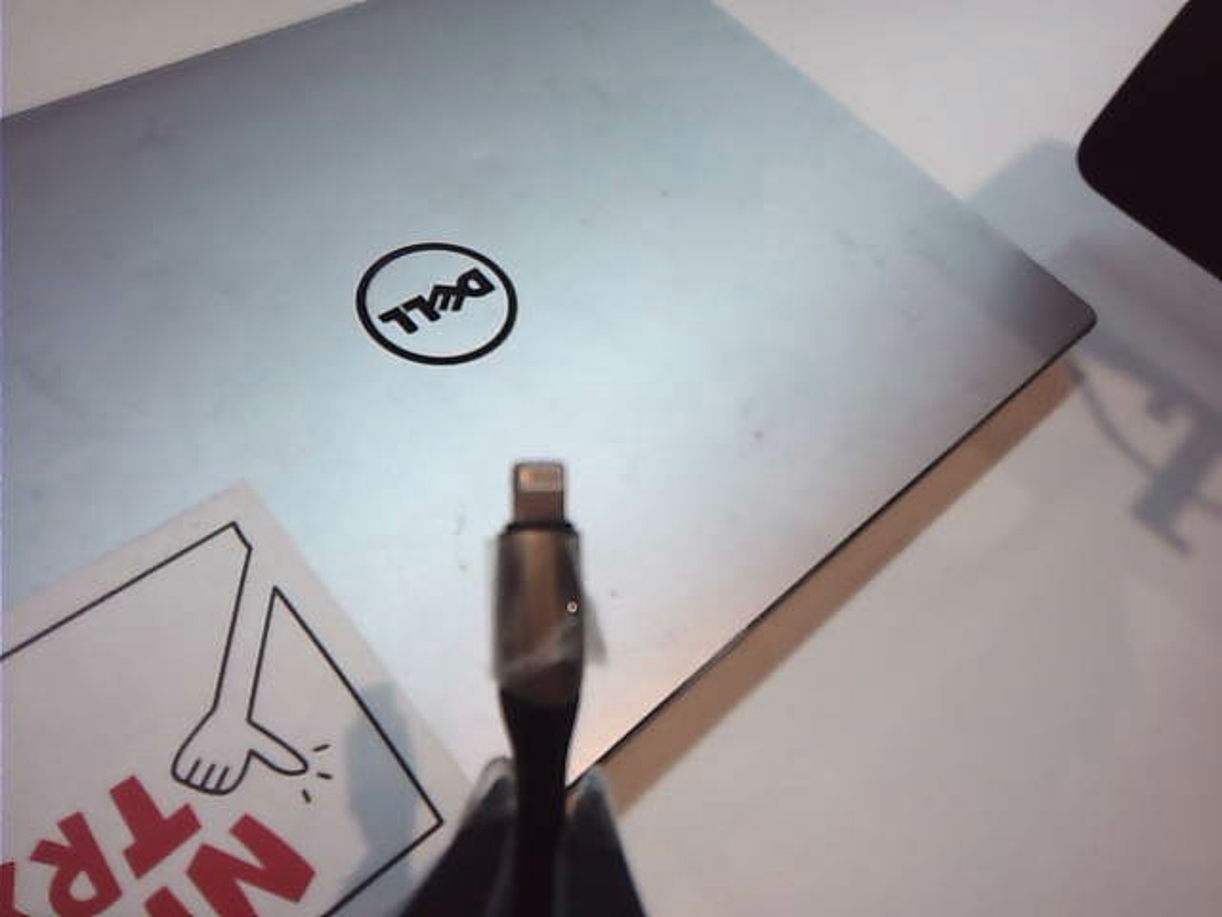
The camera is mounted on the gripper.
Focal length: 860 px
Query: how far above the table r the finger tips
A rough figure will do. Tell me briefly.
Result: The drop is 4 in.
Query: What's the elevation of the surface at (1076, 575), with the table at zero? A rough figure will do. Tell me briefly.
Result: Its height is 0 in.
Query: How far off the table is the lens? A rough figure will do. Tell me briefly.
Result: It's 8 in up.
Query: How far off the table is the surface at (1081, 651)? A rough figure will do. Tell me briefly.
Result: It's 0 in up.
